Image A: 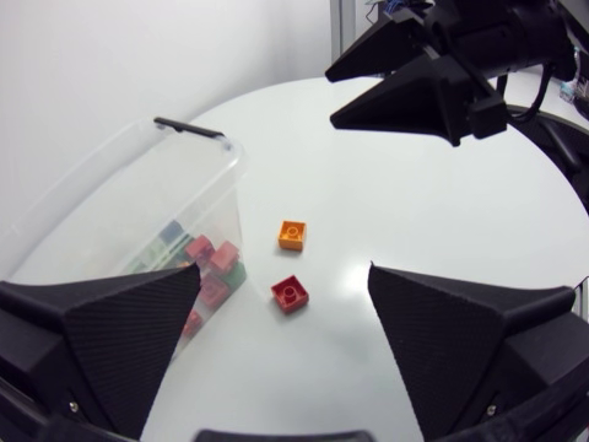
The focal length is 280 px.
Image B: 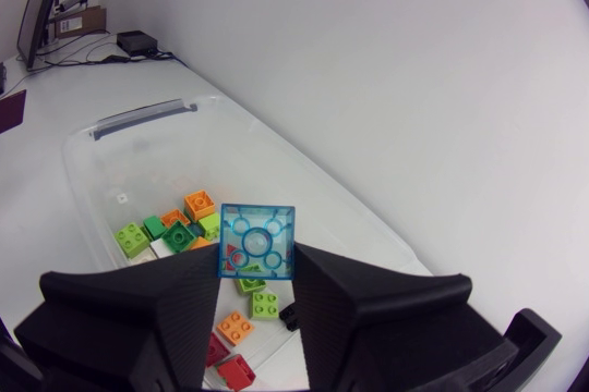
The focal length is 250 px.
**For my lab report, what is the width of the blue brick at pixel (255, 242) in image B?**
30 millimeters

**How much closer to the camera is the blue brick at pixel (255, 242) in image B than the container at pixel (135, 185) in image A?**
220 millimeters

